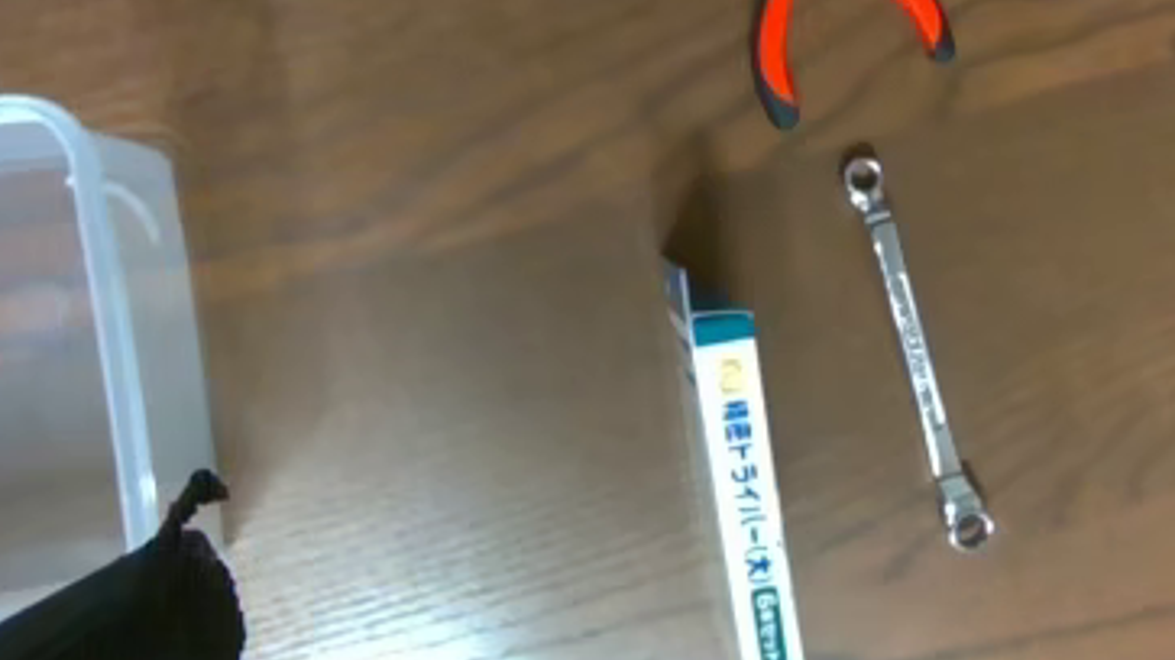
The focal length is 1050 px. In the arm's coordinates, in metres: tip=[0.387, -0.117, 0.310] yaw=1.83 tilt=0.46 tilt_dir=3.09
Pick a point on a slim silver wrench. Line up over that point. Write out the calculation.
Slim silver wrench: at (969, 525)
Spot straight below the gripper: (599, 328)
Gap right in the picture ≈ 0.151 m
Gap up in the picture ≈ -0.081 m
Picture right, in the arm's axes = (cos(yaw), sin(yaw)) = (cos(1.83), sin(1.83)) = (-0.256, 0.967)
Picture up, in the arm's axes = (-sin(yaw), cos(yaw)) = (-0.967, -0.256)
Move = gap right × picture right + gap up × picture up = 0.151 × (-0.256, 0.967) + (-0.081) × (-0.967, -0.256) = (0.040, 0.167) m
Goal = tip + move = (0.387, -0.117) + (0.040, 0.167) = (0.427, 0.050) m
Length of the move = √(0.040² + 0.167²) = 0.172 m
Lined up before the move (within 0.02 m)? 0.172 ≥ 0.02, so no
